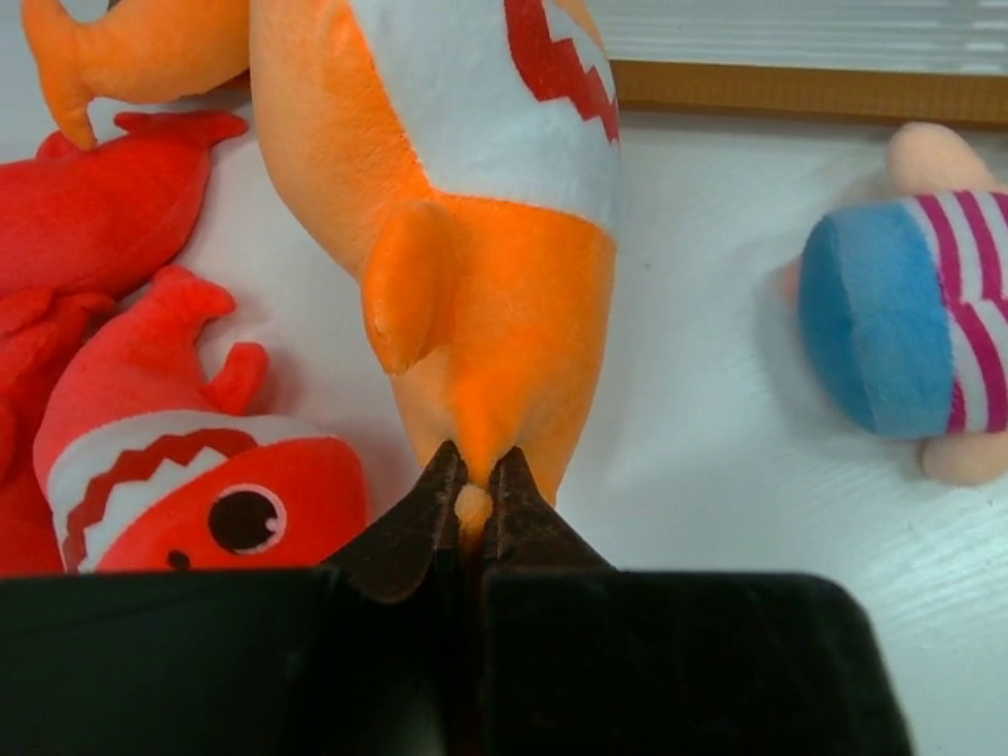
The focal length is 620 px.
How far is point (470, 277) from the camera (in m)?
0.136
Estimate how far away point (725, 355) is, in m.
0.269
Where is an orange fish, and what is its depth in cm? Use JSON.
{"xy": [159, 476], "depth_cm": 20.4}
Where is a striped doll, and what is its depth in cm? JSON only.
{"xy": [901, 279], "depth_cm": 19.7}
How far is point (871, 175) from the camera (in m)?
0.269
